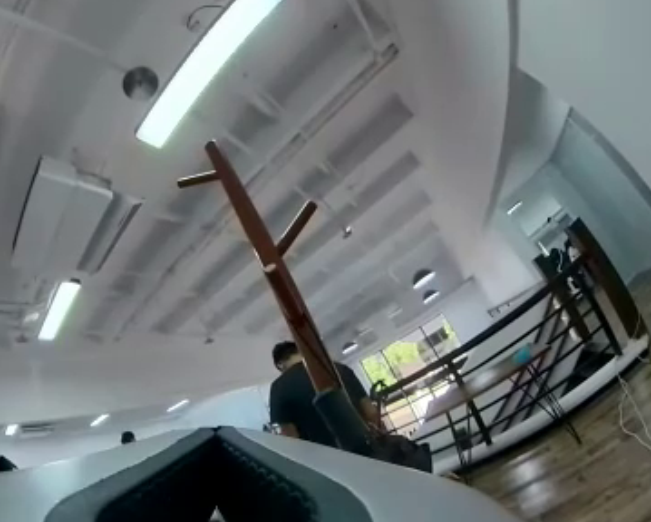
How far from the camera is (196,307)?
4149 millimetres

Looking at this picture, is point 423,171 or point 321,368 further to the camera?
point 423,171

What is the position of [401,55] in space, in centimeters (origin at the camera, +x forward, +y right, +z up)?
(271.5, 93.6, 214.9)

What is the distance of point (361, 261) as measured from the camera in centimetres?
616.4

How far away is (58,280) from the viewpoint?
1.468 metres

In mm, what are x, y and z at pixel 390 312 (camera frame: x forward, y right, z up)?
(7279, 1706, -1297)

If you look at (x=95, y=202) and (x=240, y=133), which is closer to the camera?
(x=95, y=202)

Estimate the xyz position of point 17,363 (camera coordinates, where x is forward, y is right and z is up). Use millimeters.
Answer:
(1915, -3914, -1331)

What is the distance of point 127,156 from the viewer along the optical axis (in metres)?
1.715

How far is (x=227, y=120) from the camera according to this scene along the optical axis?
2180mm

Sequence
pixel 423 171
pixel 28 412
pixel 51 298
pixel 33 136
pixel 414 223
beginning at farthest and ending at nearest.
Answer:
pixel 414 223, pixel 423 171, pixel 28 412, pixel 51 298, pixel 33 136

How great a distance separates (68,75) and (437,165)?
464.4 cm

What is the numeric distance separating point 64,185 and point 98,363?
11.004 feet

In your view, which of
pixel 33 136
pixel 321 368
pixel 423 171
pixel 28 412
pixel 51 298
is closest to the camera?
pixel 321 368

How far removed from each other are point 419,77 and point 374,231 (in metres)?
2.859

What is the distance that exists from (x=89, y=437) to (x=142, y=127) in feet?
19.613

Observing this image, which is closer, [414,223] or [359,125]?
[359,125]

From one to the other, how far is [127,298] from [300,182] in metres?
2.828

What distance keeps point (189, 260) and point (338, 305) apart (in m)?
4.428

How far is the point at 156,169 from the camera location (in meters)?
2.039

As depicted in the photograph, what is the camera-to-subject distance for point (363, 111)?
314.2 cm

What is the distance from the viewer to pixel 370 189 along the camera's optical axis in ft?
14.292

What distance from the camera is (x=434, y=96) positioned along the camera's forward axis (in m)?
3.121
